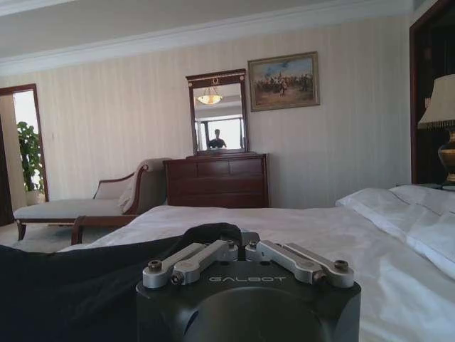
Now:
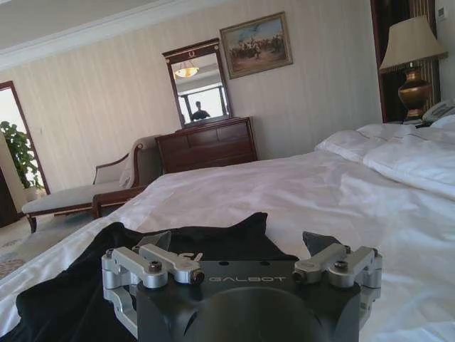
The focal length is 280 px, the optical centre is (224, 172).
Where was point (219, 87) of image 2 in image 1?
[239, 119]
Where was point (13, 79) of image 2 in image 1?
[37, 82]
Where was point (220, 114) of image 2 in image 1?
[237, 146]
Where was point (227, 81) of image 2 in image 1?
[248, 113]
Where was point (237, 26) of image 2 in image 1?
[266, 59]
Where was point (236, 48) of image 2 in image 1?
[262, 82]
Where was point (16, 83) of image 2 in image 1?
[39, 87]
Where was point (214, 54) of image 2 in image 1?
[238, 84]
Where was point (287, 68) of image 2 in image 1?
[313, 109]
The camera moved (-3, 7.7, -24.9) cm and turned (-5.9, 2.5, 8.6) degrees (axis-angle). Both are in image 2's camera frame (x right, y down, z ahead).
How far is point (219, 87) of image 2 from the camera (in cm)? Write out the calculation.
In image 1: (239, 119)
Lens distortion: small
With the camera's turn undone = (239, 119) rotated by (5.9, -2.5, -8.6) degrees = (217, 88)
Parallax in x = 217 - 219 = -2 px, too small to triangulate
Estimated depth: about 357.4 cm
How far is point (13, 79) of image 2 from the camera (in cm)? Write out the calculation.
In image 1: (37, 82)
Lens distortion: small
With the camera's turn undone = (37, 82) rotated by (5.9, -2.5, -8.6) degrees = (-3, 78)
Parallax in x = -3 - 13 = -16 px
Pixels from centre = -3 - 224 = -227 px
Depth = (focal length * move right - pixels from centre * move ahead) / parallax = (280 * (-3) - (-227) * (-24.9)) / (-16) = (-840 - 5652.3) / (-16) = -6492.3 / (-16) = 405.8 cm
